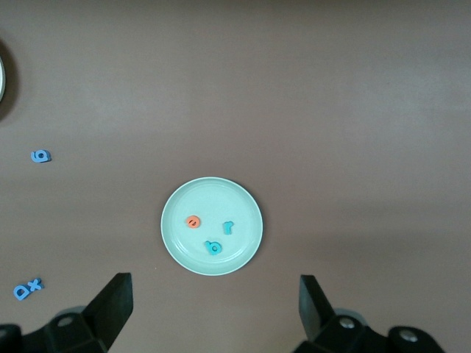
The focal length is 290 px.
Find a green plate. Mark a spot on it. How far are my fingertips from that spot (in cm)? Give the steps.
Where the fingertips would meet: at (218, 281), depth ~ 16.4 cm
Green plate: at (214, 197), depth ~ 56.3 cm
Forward = object depth - fingertip depth = 56.3 - 16.4 = 39.9 cm
Right of the fingertips ~ -3.4 cm
Down from the fingertips ~ -2.1 cm
Straight-line distance = sqrt(forward**2 + right**2 + down**2) = sqrt(39.9**2 + (-3.4)**2 + (-2.1)**2) = 40.1 cm
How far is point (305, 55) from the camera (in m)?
0.528
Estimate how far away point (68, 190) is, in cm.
58.1
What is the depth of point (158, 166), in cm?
56.6
